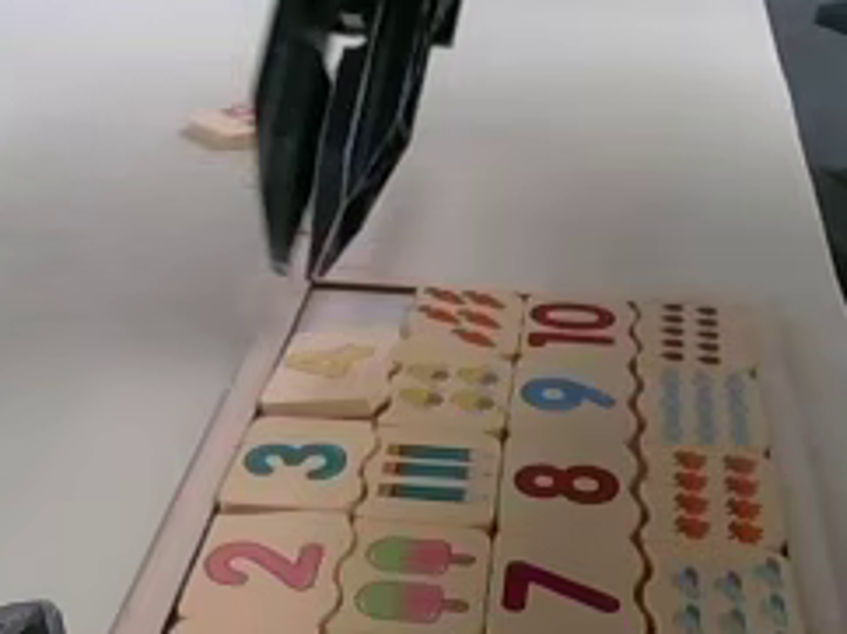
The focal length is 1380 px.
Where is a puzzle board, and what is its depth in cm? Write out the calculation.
Location: (488, 597)
Edges: (159, 538), (844, 613)
Span in the image = sqrt((844 - 159)^2 + (613 - 538)^2) = 689 px
True span: about 13.0 cm
Distance from the camera = focal length * true span / span in the image = 1380 * 13.0 / 689 = 26.0 cm
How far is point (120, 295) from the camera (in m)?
0.363
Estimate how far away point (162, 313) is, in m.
0.355
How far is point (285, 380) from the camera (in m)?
0.321
